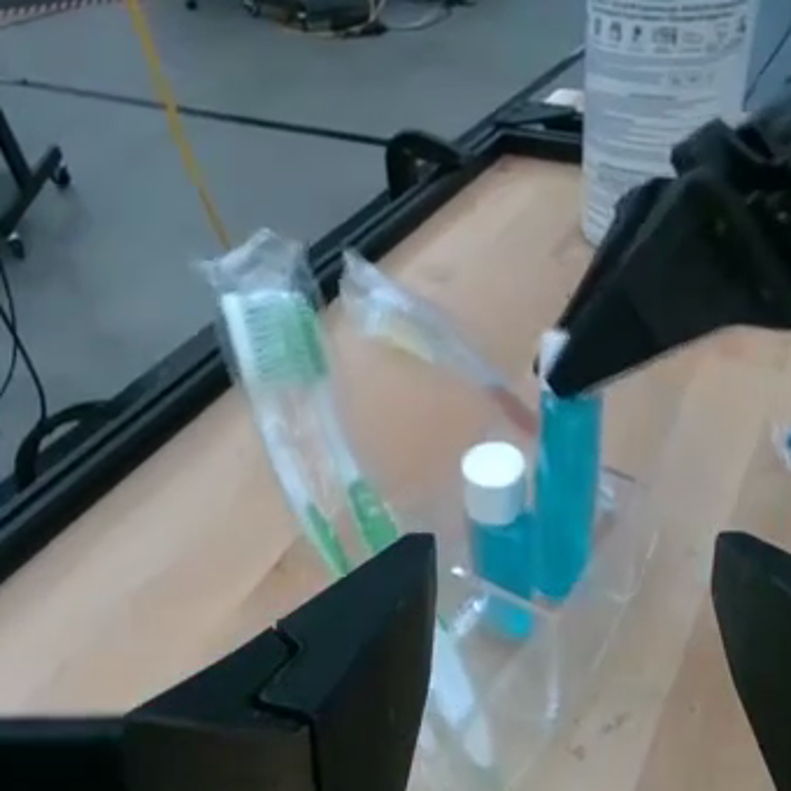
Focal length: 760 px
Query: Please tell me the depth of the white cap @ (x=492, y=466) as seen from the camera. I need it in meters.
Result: 0.248 m
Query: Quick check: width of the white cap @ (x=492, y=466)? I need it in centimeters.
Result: 2.0 cm
